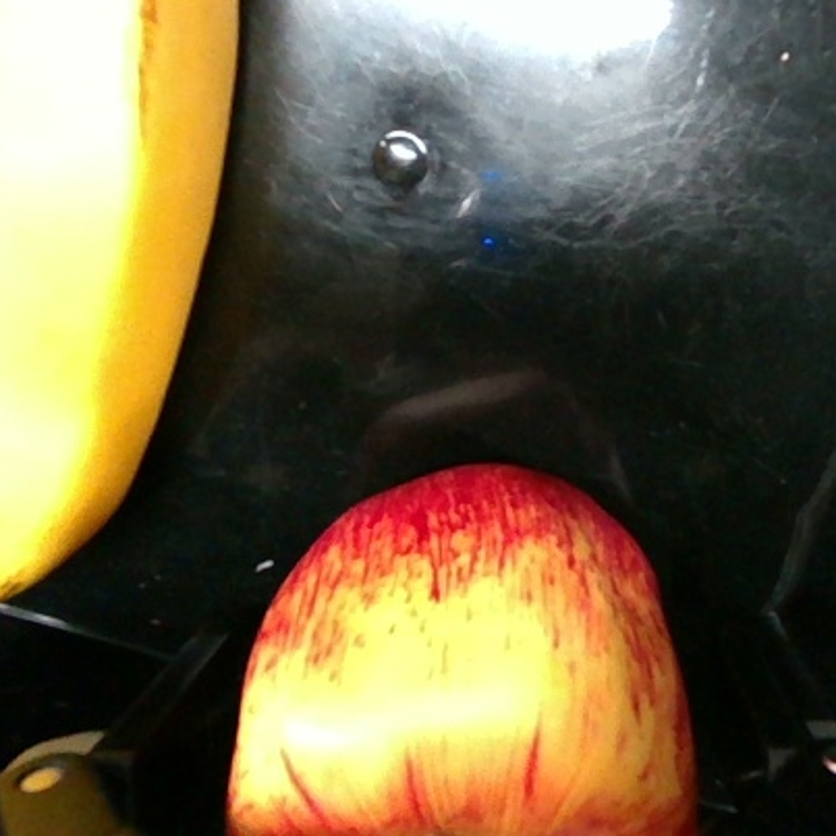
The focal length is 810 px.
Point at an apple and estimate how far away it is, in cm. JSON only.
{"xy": [465, 671], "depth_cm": 10.1}
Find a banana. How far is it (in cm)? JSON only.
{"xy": [73, 69], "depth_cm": 9.9}
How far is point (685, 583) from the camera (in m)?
0.16
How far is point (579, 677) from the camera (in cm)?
10.2
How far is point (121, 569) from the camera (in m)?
0.16
